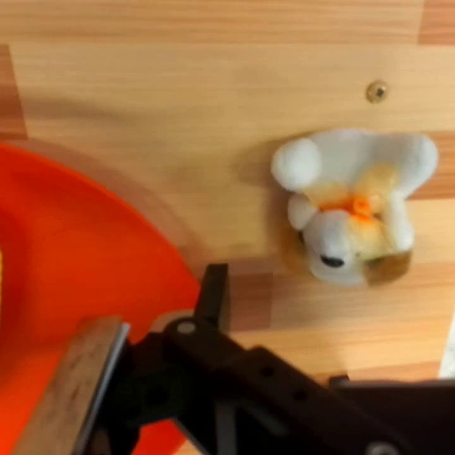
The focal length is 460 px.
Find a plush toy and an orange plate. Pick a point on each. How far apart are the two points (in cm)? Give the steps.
Plush toy: pixel (352, 171), depth ≈ 16.5 cm
Orange plate: pixel (93, 266), depth ≈ 17.1 cm
Difference across the image ≈ 10.0 cm
Depth difference = 17.1 - 16.5 = 0.6 cm
Distance = √(difference across the image² + depth difference²) = √(10.0² + 0.6²) = 10.0 cm
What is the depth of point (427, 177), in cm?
16.3
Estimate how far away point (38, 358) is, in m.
0.184
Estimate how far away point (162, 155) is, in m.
0.165
